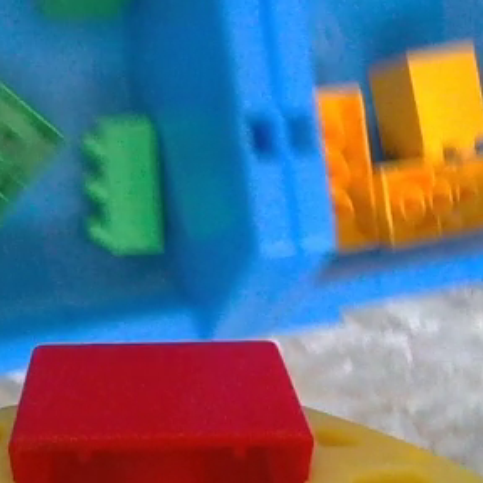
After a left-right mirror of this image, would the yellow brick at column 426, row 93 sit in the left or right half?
left
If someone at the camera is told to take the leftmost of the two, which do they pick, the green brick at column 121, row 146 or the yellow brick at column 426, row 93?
the green brick
